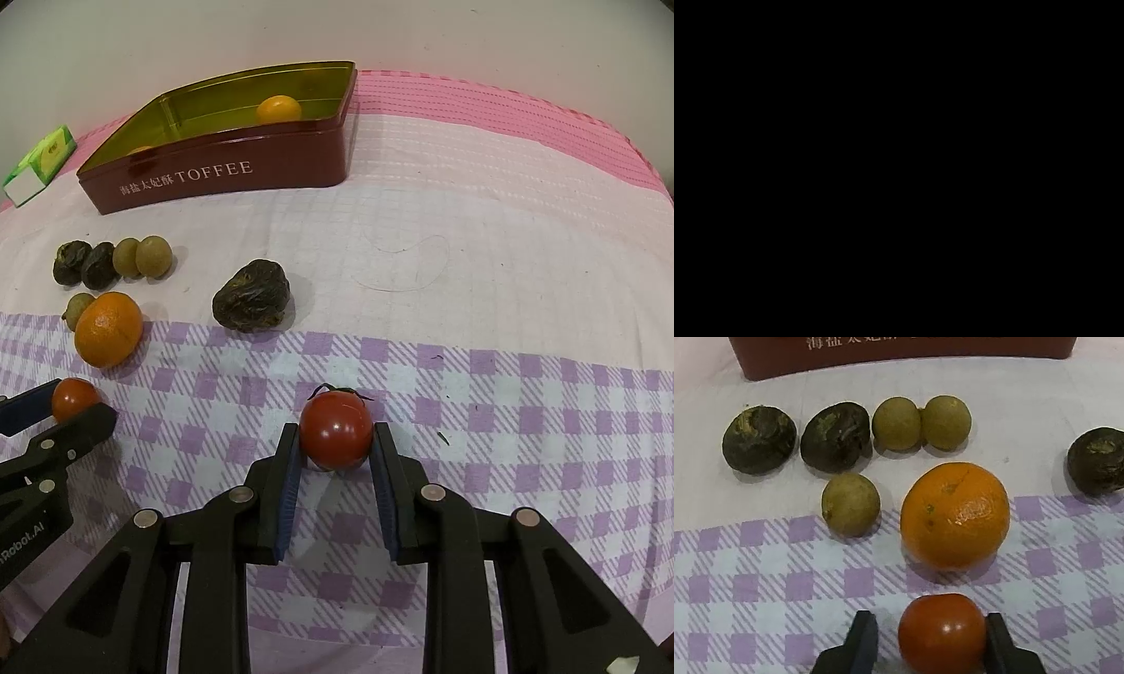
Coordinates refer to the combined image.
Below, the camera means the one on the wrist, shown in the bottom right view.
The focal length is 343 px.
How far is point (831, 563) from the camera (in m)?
0.141
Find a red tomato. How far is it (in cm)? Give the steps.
Position in the image: (943, 639)
Edges: (897, 642), (986, 635)
Apparent size = √((986 − 897)² + (642 − 635)²) = 89 px
True size ≈ 2.9 cm
Depth = focal length × true size / apparent size = 343 × 2.9 / 89 = 11.2 cm
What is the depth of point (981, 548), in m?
0.120
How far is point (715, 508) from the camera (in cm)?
15.1
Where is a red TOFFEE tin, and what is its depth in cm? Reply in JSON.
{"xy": [904, 341], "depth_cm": 18.8}
